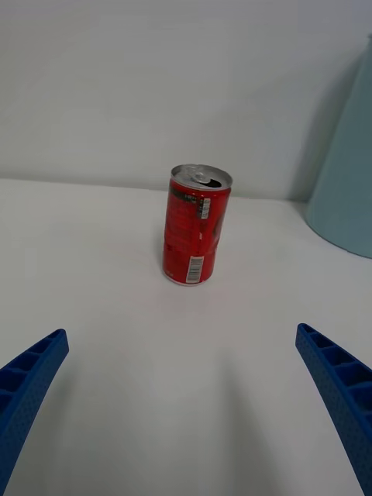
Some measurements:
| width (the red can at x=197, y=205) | 5 cm |
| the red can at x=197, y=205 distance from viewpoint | 24 cm |
